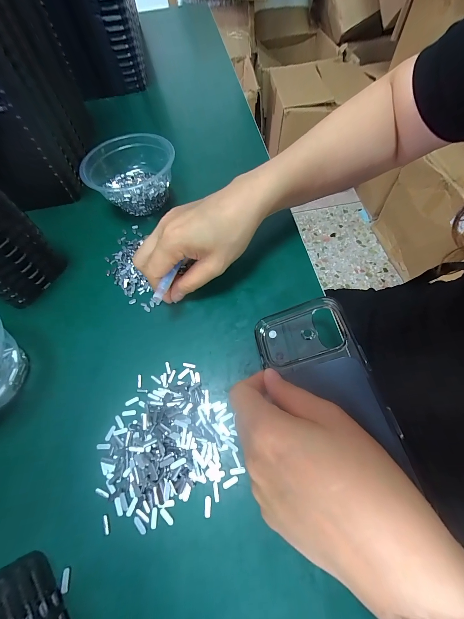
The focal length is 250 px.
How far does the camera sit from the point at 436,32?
92.8 cm

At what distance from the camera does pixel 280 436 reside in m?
0.133

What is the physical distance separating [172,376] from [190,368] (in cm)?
1.7

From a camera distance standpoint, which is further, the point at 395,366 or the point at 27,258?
the point at 395,366

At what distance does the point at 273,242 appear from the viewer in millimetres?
293

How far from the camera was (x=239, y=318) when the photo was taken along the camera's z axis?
24.8cm

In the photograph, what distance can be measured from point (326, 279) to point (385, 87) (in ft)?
3.181

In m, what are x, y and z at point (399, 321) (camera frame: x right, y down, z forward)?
(0.284, 0.021, 0.418)

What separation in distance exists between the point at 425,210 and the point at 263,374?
120.0 cm

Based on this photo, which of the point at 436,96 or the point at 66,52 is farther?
the point at 66,52

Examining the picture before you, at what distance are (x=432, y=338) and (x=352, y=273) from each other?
85.4cm

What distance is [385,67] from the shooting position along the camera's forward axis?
139.2cm

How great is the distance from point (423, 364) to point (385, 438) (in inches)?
11.93

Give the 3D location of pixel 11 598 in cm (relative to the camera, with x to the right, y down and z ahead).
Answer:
(-12.9, 16.8, 14.4)

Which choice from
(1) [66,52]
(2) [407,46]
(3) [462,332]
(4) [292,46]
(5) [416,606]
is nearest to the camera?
(5) [416,606]

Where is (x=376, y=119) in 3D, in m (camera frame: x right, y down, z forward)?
(0.138, -0.181, 0.234)

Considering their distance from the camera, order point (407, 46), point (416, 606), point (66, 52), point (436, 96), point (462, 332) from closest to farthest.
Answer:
1. point (416, 606)
2. point (436, 96)
3. point (462, 332)
4. point (66, 52)
5. point (407, 46)

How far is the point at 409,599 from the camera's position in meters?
0.096

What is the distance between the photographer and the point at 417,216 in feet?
3.445

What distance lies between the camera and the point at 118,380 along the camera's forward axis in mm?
228

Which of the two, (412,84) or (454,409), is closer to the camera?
(412,84)

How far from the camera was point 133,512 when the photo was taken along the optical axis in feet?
0.585

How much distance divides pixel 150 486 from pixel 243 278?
0.198 meters
